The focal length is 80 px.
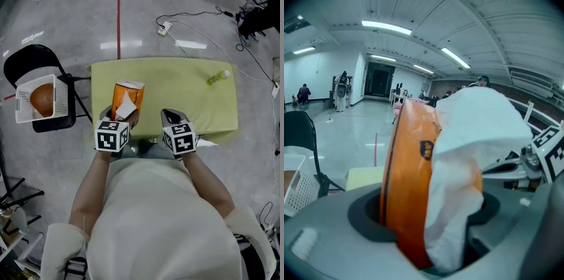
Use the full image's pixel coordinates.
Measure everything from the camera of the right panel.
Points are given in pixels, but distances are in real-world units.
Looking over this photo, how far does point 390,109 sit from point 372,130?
2.29 m

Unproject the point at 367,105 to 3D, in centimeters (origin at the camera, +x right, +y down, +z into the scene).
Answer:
(-278.5, -170.7, 343.4)

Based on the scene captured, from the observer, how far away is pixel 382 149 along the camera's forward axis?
127.6cm

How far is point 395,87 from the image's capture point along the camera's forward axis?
15.514 feet

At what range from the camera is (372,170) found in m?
0.46

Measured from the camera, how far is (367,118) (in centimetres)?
216.2

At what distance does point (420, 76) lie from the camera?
15.498 ft

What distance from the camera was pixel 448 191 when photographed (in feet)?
0.19

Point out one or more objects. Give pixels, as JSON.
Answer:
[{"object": "orange snack bag", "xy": [409, 185]}]

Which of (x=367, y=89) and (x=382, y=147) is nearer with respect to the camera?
(x=382, y=147)

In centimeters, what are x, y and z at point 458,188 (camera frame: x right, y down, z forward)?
(2.7, 3.8, 5.7)

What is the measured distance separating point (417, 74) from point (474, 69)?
3.60 meters

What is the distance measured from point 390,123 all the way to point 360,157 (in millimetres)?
1430

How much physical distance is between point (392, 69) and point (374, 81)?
1.49 meters

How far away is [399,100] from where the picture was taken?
2.86 metres

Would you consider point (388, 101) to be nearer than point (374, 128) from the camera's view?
No

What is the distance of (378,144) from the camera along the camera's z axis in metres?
1.34
